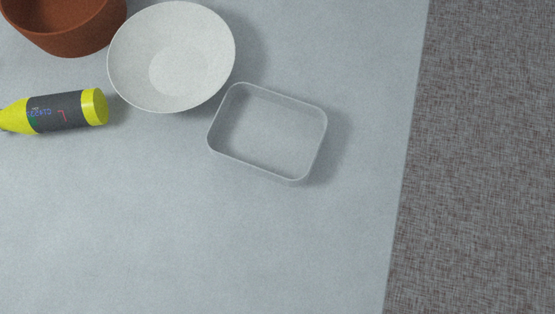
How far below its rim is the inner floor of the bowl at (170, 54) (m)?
about 0.038 m
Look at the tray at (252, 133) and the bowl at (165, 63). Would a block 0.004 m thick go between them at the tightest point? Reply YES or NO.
YES
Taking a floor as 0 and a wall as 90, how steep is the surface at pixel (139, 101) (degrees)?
about 44 degrees
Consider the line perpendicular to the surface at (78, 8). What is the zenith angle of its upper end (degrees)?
about 0 degrees
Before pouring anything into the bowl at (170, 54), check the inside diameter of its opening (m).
about 0.167 m
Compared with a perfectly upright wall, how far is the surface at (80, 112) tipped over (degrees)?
about 50 degrees
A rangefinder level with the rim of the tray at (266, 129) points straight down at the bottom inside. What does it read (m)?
about 0.030 m
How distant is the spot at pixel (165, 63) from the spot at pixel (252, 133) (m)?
about 0.166 m
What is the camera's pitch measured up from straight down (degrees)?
about 19 degrees
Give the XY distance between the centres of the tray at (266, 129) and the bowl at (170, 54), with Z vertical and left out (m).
about 0.163 m
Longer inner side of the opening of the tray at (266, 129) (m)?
about 0.133 m
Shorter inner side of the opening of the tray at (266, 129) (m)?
about 0.100 m
